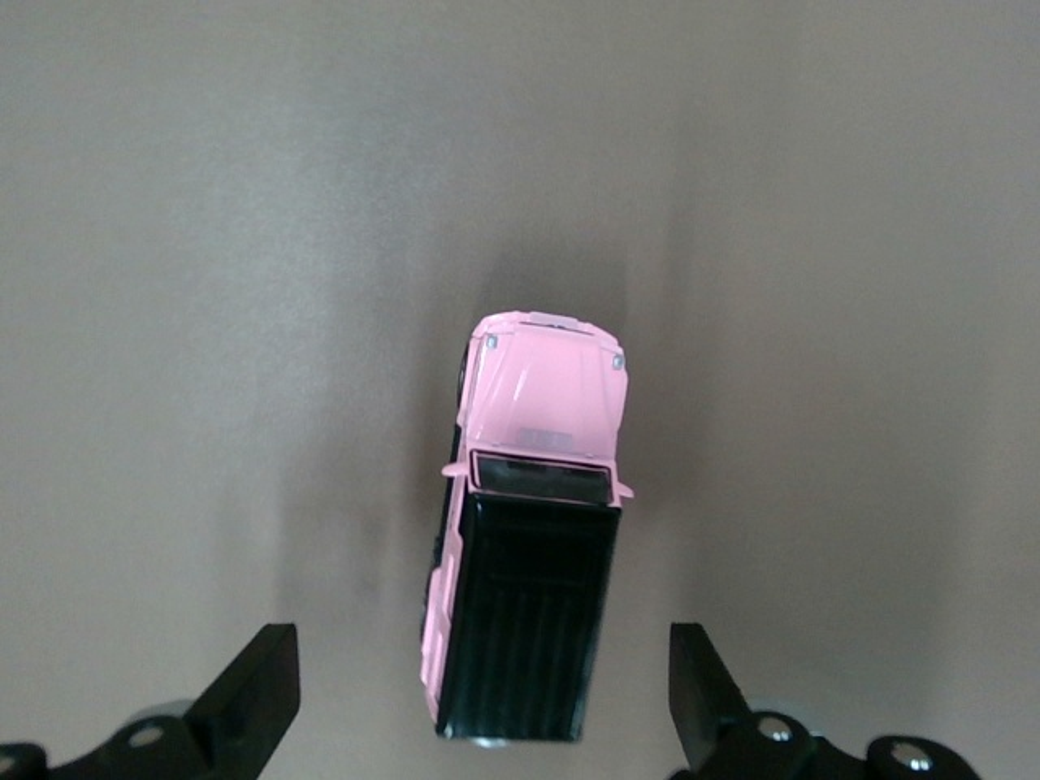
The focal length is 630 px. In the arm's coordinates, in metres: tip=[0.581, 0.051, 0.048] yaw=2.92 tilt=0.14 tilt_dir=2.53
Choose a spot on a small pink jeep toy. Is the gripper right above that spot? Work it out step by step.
Small pink jeep toy: pixel (528, 551)
Going straight down, the gripper lands at: (484, 625)
Offset right in the picture ≈ 0.012 m
Offset up in the picture ≈ 0.020 m
Picture right, in the arm's axes = (cos(yaw), sin(yaw)) = (cos(2.92), sin(2.92)) = (-0.976, 0.220)
Picture up, in the arm's axes = (-sin(yaw), cos(yaw)) = (-0.220, -0.976)
Move = offset right × picture right + offset up × picture up = 0.012 × (-0.976, 0.220) + 0.020 × (-0.220, -0.976) = (-0.016, -0.017) m
New position = tip + move = (0.581, 0.051) + (-0.016, -0.017) = (0.565, 0.034) m
Distance to move = √((-0.016)² + (-0.017)²) = 0.023 m
Lined up (within 0.02 m)? 0.023 ≥ 0.02, so no
